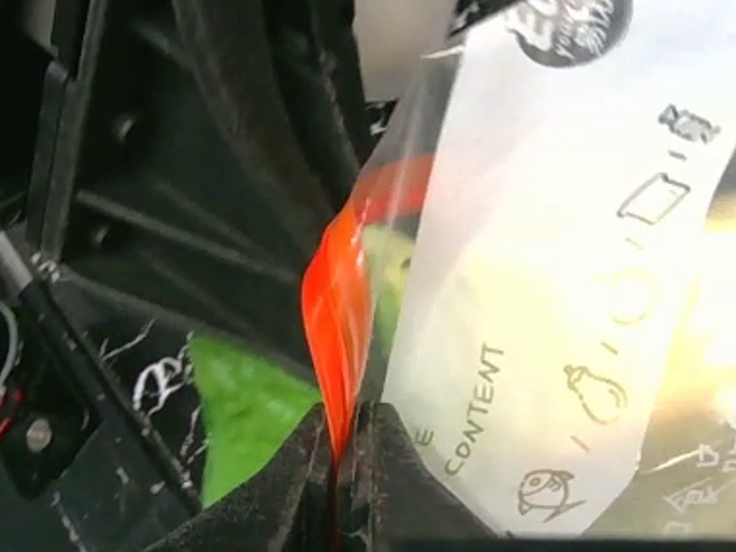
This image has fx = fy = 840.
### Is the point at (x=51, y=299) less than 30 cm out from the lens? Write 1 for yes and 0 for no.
0

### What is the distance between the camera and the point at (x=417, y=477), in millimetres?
Looking through the camera, the point at (x=417, y=477) is about 105 mm away.

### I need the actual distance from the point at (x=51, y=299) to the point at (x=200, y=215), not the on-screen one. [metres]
The direct distance between the point at (x=51, y=299) and the point at (x=200, y=215) works out to 0.399 m.

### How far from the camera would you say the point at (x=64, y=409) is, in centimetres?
The distance between the lens and the point at (x=64, y=409) is 50.1 cm.

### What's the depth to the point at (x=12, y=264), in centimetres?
The point at (x=12, y=264) has a depth from the camera of 56.7 cm.

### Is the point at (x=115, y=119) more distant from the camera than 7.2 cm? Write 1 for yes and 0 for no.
1

